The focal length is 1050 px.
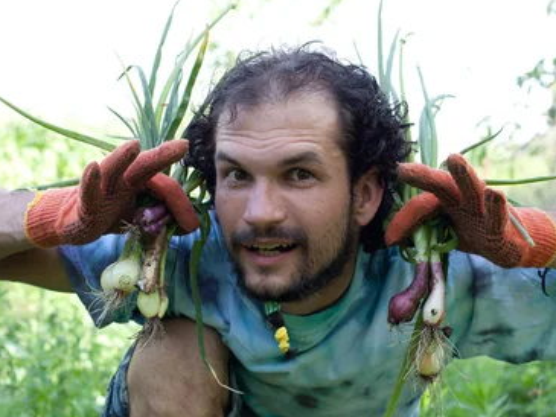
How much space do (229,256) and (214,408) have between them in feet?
1.08

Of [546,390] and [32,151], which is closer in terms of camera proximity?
[546,390]

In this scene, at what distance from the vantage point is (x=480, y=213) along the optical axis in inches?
79.5

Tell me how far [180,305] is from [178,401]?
0.72 feet

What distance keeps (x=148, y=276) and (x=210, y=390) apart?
0.29 meters

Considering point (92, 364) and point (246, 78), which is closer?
point (246, 78)

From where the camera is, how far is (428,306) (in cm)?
206

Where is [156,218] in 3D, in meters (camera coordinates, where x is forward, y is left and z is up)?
(2.17, 0.25, -0.02)

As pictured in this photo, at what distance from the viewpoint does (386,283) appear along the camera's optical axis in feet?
7.72

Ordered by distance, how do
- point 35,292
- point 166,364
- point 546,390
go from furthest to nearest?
1. point 35,292
2. point 546,390
3. point 166,364

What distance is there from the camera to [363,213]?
233cm

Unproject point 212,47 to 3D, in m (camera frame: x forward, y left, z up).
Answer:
(7.71, 0.48, 1.18)

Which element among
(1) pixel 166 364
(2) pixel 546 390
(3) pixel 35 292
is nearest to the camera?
(1) pixel 166 364

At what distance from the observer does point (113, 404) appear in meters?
2.43

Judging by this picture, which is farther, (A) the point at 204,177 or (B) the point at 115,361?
(B) the point at 115,361

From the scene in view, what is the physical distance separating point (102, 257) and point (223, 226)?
0.97ft

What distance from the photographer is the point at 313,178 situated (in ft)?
7.27

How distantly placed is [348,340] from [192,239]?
0.42 meters

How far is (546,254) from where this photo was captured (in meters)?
2.09

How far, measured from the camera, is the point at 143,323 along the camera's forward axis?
2289 mm

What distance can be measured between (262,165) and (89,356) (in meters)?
2.05

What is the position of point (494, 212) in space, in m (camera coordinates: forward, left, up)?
(1.99, -0.41, -0.01)

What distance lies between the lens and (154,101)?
2415 millimetres
